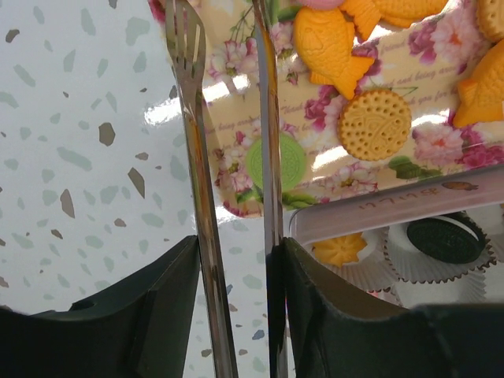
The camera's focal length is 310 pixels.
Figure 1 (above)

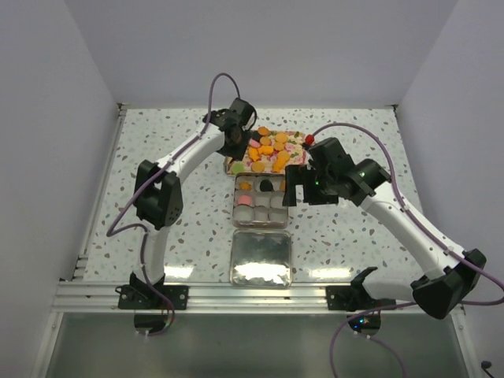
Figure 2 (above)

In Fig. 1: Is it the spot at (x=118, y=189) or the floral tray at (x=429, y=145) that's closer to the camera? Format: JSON {"estimate": "floral tray at (x=429, y=145)"}
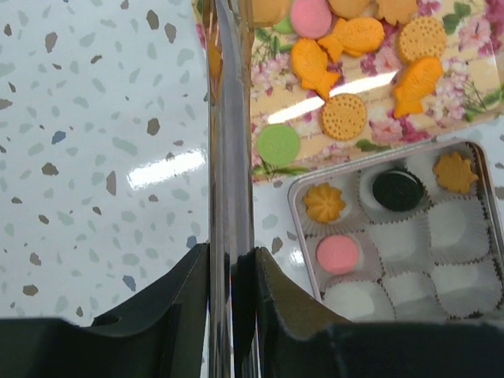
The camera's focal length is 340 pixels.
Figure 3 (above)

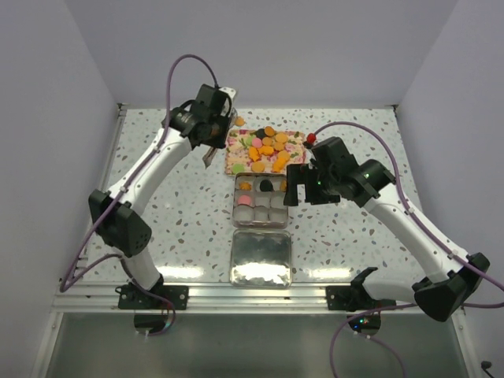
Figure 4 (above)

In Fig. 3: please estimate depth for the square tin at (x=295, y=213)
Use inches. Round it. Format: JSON {"estimate_in": 14}
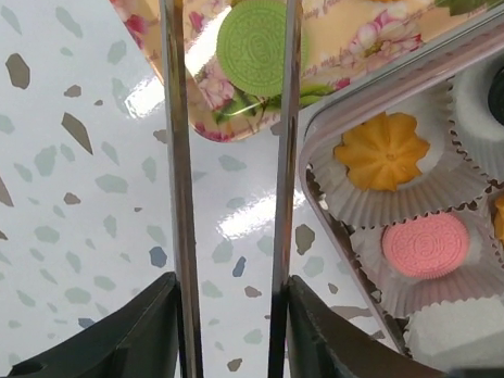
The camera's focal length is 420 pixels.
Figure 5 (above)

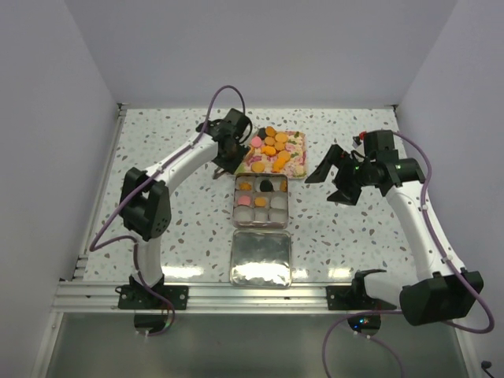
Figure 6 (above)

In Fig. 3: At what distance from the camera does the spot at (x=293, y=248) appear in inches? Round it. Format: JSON {"estimate_in": 15}
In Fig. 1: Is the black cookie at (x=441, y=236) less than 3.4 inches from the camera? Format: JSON {"estimate": false}
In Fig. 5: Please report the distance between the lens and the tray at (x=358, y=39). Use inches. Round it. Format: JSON {"estimate_in": 8}
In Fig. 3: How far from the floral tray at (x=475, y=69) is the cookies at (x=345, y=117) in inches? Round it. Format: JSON {"estimate_in": 6}
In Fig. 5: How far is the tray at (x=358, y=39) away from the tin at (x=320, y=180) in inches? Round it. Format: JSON {"estimate_in": 3}
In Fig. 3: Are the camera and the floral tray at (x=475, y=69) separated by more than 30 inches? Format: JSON {"estimate": false}
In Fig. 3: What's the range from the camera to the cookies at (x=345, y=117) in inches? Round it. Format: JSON {"estimate_in": 14}
